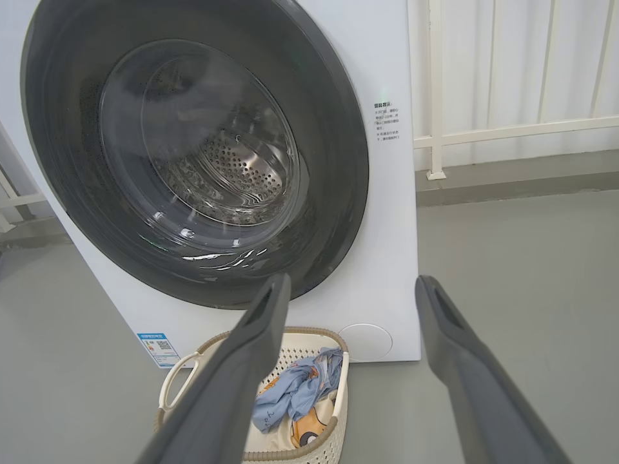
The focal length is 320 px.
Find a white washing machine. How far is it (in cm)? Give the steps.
Location: (204, 116)
Endpoints: (38, 184), (411, 174)
Size in pixels = sqrt((411 - 38)^2 + (184 - 174)^2) = 373 px
True size ≈ 55.2 cm
Depth = focal length * true size / size in pixels = 320 * 55.2 / 373 = 47.4 cm
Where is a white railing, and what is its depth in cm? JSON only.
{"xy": [479, 136], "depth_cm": 117.2}
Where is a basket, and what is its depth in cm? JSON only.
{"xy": [304, 339], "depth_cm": 57.9}
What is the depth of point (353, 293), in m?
0.53
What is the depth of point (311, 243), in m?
0.45
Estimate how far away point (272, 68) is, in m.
0.36
